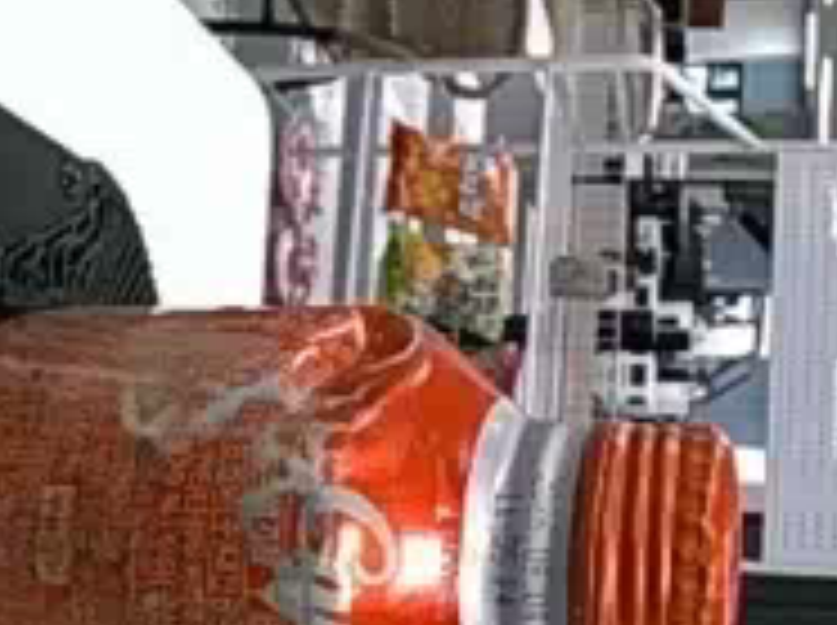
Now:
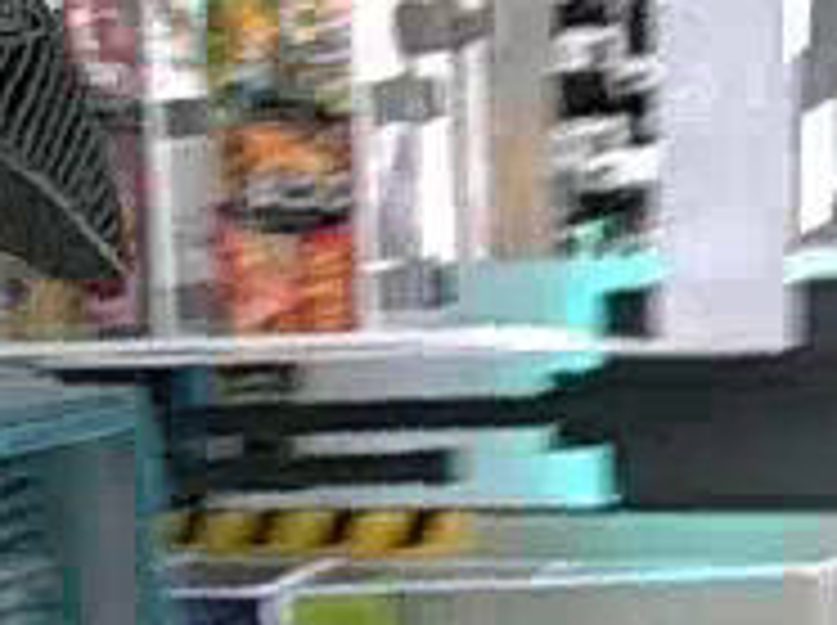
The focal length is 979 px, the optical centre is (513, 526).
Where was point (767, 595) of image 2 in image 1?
out of view
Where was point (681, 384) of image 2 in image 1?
[790, 601]
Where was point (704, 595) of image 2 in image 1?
out of view
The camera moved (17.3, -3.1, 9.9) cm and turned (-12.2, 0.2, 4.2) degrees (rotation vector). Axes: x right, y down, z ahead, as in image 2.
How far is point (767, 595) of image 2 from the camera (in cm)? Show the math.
In image 1: out of view, so can't triangulate
Depth by eye ≈ 215.2 cm
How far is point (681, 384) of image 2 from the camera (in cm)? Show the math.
In image 1: (790, 601)
Lens distortion: small
Without the rotation = (790, 601) rotated by (12.2, -0.2, -4.2) degrees = (786, 371)
Shift in x = 786 − 681 = 105 px
Pixels from centre = 786 − 513 = 273 px
Depth = (focal length × move right − pixels from centre × move ahead) / shift = (979 × 17.3 − 273 × 9.9) / 105 = (16936.7 − 2702.7) / 105 = 14234 / 105 = 135.6 cm
